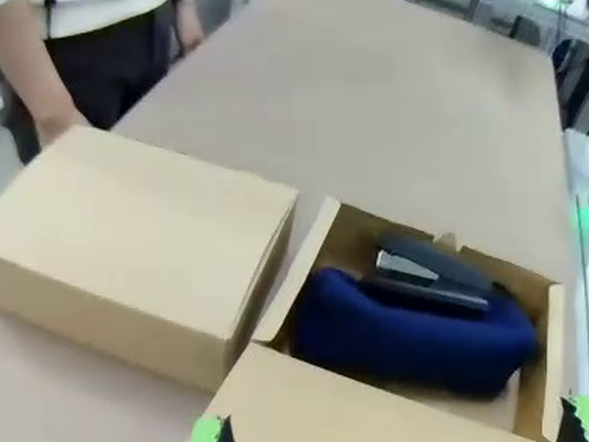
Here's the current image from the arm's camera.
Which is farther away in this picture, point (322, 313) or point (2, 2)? point (2, 2)
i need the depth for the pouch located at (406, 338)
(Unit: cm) roughly 44.6 centimetres
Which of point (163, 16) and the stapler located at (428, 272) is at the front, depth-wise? the stapler located at (428, 272)
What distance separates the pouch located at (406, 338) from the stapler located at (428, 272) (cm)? roughly 8.2 centimetres
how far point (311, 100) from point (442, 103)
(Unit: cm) roughly 21.4 centimetres
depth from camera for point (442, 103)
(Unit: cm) roughly 85.7 centimetres
